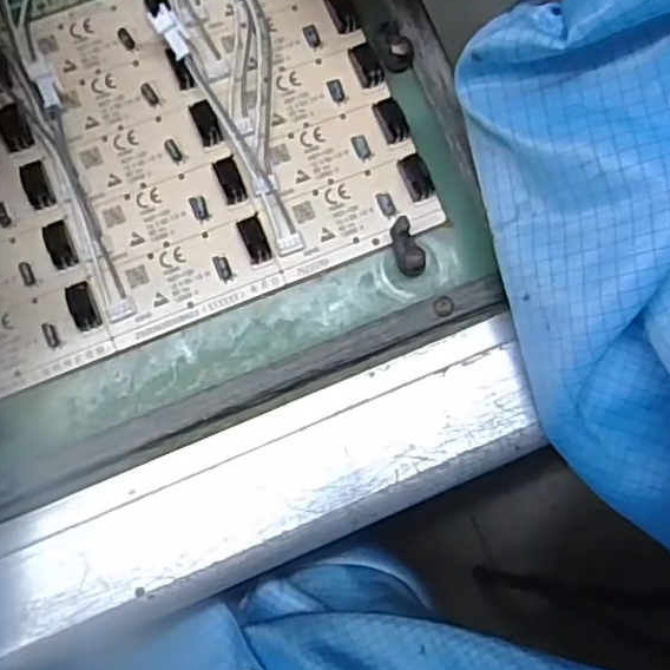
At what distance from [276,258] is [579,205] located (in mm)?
106

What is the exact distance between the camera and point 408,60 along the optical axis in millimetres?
278

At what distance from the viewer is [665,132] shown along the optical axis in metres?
0.211

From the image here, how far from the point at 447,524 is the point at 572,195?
2.817 feet

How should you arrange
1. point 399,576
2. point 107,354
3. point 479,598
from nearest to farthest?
point 107,354 → point 399,576 → point 479,598

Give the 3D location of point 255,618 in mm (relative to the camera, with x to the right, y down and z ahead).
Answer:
(-44, 155, 400)

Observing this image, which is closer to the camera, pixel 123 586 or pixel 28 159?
pixel 123 586

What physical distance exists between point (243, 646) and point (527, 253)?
236 mm

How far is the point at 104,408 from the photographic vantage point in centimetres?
25.7

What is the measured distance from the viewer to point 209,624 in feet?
1.200

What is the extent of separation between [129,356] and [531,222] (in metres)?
0.147

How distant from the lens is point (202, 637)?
0.367m

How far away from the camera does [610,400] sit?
0.260 m

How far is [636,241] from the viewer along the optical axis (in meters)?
0.213

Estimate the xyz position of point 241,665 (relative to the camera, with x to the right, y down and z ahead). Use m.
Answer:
(-0.046, 0.160, 0.353)

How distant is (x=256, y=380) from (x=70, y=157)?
10.8 cm

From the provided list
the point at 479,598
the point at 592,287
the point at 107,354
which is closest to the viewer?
the point at 592,287

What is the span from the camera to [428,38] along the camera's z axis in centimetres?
27.4

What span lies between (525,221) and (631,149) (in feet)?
0.133

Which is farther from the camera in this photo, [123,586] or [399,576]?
[399,576]

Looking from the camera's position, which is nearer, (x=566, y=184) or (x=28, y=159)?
(x=566, y=184)

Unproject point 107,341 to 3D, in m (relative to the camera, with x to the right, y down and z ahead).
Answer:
(-0.082, 0.002, 0.260)

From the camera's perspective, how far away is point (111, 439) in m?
0.245
